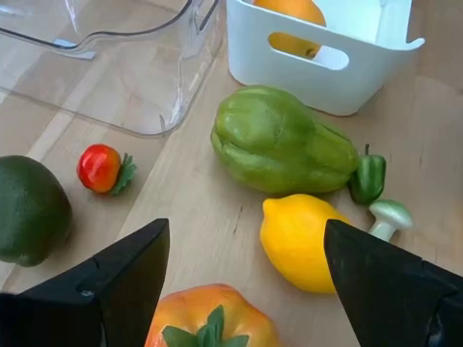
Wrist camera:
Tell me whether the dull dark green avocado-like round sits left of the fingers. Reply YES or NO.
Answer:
YES
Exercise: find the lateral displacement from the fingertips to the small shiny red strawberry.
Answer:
left by 91 millimetres
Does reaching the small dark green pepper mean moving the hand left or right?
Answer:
right
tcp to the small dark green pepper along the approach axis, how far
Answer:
~109 millimetres
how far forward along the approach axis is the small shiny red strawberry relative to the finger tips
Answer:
~98 millimetres
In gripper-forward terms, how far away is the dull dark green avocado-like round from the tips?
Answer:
~59 millimetres
